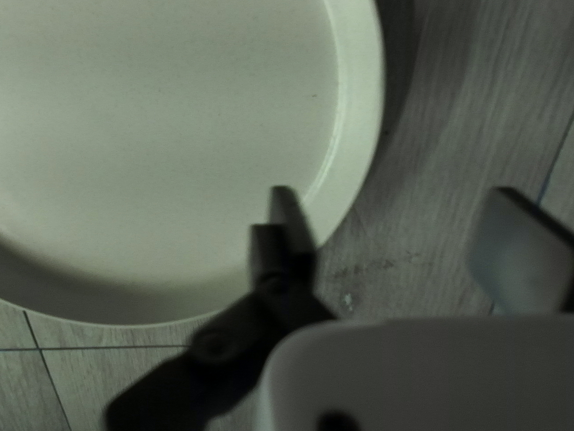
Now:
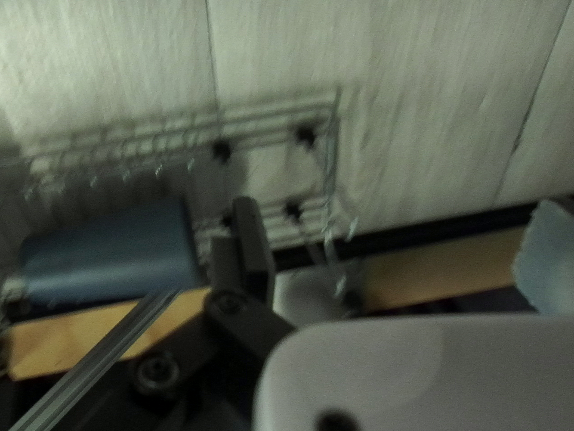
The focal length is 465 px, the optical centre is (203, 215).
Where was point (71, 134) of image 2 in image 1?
out of view
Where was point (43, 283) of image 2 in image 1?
out of view
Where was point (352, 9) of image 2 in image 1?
hidden
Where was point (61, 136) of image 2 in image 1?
out of view
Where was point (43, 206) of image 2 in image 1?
out of view
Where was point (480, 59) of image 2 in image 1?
hidden
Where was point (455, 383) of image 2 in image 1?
on the gripper
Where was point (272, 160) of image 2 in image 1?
out of view
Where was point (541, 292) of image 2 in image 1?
on the gripper
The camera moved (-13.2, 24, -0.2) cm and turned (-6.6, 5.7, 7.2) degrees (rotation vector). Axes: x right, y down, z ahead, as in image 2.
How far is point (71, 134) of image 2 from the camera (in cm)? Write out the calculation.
Same point in image 1: out of view, so can't triangulate
Depth by eye ≈ 38.1 cm
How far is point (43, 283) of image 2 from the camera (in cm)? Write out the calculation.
Same point in image 1: out of view, so can't triangulate
Depth by eye ≈ 39.5 cm
